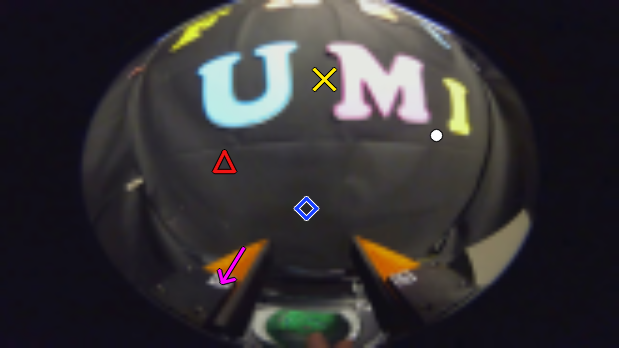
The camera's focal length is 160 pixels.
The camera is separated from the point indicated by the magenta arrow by 62 mm.
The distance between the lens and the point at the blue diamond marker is 533 mm.
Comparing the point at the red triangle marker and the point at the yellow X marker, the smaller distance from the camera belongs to the point at the yellow X marker.
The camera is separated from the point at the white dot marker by 437 mm.
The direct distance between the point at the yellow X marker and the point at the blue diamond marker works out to 467 mm.
